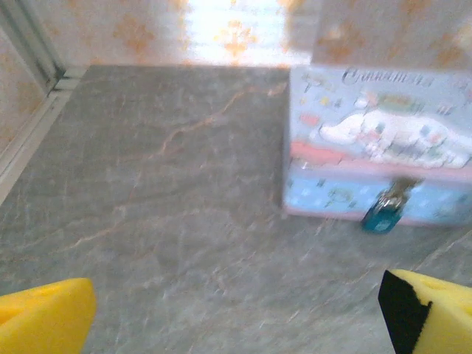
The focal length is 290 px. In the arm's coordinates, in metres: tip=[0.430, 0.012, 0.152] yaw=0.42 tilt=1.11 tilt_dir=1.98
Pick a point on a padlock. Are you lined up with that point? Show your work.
Padlock: pixel (382, 217)
Going straight down, the gripper lands at: (235, 347)
Offset right in the image ≈ 0.124 m
Offset up in the image ≈ 0.092 m
Image right, in the arm's axes = (cos(yaw), sin(yaw)) = (cos(0.42), sin(0.42)) = (0.913, 0.408)
Image up, in the arm's axes = (-sin(yaw), cos(yaw)) = (-0.408, 0.913)
Move = offset right * image right + offset up * image up = 0.124 * (0.913, 0.408) + 0.092 * (-0.408, 0.913) = (0.076, 0.135) m
Target = tip + move = (0.430, 0.012) + (0.076, 0.135) = (0.506, 0.147) m
Distance to move = sqrt(0.076^2 + 0.135^2) = 0.155 m
Lined up (within 0.02 m)? 0.155 >= 0.02, so no
